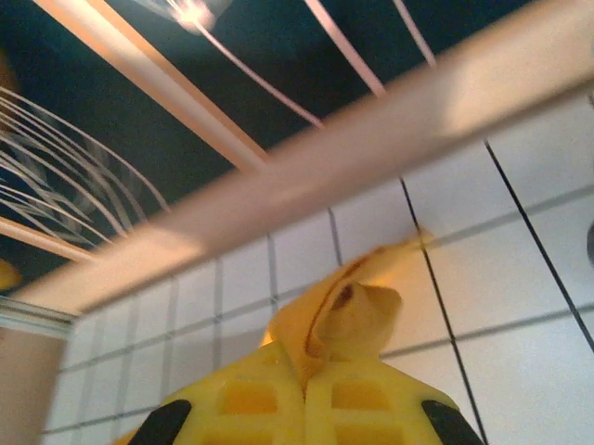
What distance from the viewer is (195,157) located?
0.426 m

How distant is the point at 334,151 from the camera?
430 mm

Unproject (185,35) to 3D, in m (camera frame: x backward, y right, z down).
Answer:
(-0.309, -0.095, -0.163)

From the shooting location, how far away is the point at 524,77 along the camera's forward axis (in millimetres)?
362

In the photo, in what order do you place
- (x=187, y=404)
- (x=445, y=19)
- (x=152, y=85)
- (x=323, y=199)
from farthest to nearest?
1. (x=323, y=199)
2. (x=152, y=85)
3. (x=445, y=19)
4. (x=187, y=404)

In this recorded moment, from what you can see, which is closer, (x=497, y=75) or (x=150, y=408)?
(x=497, y=75)

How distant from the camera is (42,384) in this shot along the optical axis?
2.289 feet

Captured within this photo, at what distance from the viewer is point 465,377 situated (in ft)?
1.056

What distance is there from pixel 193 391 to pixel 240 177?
1.332 feet

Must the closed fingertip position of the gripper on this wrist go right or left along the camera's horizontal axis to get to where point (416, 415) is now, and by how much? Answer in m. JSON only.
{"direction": "right", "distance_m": 0.017}

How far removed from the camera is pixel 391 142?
0.422 m

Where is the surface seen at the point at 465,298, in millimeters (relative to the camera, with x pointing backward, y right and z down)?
(-350, 162, 69)

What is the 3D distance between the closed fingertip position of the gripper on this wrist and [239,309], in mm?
425

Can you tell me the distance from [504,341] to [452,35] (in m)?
0.277

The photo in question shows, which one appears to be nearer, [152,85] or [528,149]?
[152,85]

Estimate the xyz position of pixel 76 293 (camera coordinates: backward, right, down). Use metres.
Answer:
(-0.681, -0.412, 0.125)

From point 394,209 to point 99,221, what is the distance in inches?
15.73

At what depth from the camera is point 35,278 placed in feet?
2.066

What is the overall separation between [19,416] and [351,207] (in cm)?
69.7

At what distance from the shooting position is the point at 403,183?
0.445m

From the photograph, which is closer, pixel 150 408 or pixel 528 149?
pixel 528 149

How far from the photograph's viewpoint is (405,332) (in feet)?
1.206

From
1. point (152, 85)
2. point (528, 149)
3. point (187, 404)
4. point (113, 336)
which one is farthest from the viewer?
point (113, 336)

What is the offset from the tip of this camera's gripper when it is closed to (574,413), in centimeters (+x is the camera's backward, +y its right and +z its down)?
(-18.0, 20.7, 10.7)

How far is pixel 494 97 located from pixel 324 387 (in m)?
0.406

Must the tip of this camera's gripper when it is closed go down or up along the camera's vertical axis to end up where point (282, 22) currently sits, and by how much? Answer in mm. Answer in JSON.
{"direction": "up", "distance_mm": 207}

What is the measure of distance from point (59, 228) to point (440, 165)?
517 mm
